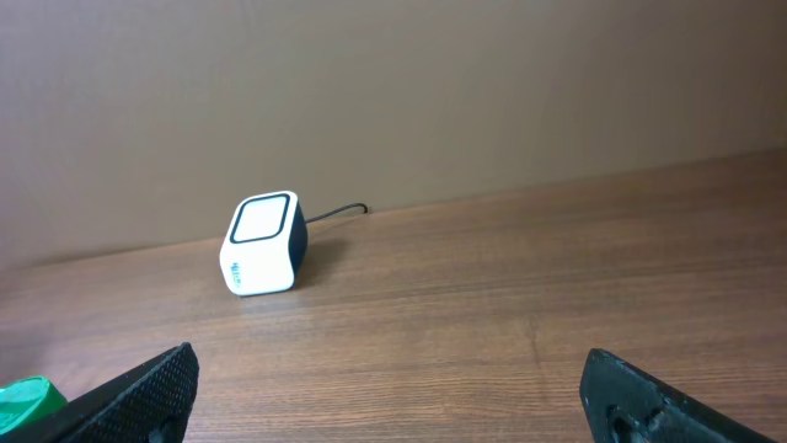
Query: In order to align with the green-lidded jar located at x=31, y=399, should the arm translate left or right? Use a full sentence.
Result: Relative to my fingers, the green-lidded jar located at x=31, y=399 is on my left.
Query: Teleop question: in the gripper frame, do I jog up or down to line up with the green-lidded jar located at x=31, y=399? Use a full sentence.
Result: To aim directly at the green-lidded jar located at x=31, y=399, the end effector must shift, in its own frame, down.
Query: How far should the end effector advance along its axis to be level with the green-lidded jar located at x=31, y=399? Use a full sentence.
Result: The axial distance from the jaws to the green-lidded jar located at x=31, y=399 is 5.2 inches.
